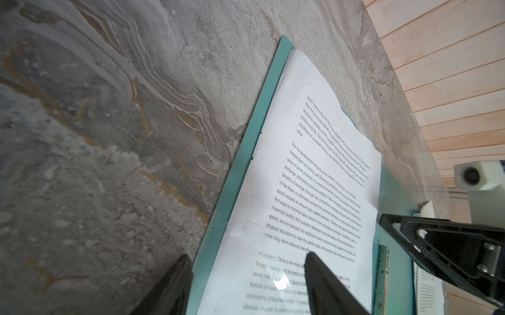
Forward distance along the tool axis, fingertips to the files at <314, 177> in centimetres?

8.1 centimetres

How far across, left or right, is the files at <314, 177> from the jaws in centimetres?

6.5 centimetres right

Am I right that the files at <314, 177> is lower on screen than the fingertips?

no

